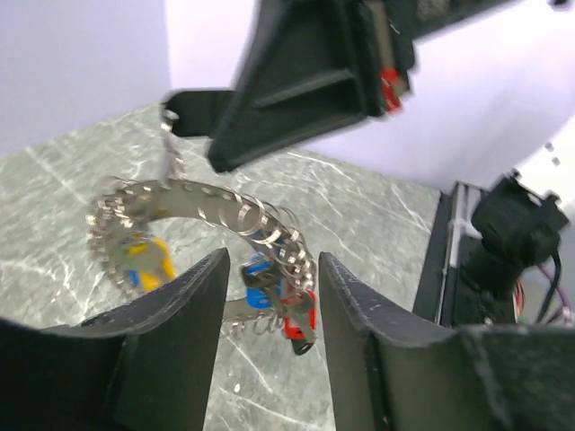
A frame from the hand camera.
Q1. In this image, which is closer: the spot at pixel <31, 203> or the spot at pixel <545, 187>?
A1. The spot at pixel <545, 187>

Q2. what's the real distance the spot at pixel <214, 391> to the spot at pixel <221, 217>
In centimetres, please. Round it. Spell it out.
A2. Twenty-two centimetres

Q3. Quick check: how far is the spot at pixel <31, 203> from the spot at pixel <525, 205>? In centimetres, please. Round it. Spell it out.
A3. Sixty-four centimetres

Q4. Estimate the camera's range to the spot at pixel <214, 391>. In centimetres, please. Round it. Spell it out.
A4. Thirty-two centimetres

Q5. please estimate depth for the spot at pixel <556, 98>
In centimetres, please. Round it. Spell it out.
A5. Fifty-seven centimetres

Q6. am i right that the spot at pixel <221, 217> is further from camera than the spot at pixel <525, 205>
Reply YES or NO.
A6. NO

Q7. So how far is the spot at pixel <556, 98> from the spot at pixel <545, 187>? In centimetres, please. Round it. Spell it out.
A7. Thirty-two centimetres

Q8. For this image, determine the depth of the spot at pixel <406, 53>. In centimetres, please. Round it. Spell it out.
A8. Sixteen centimetres

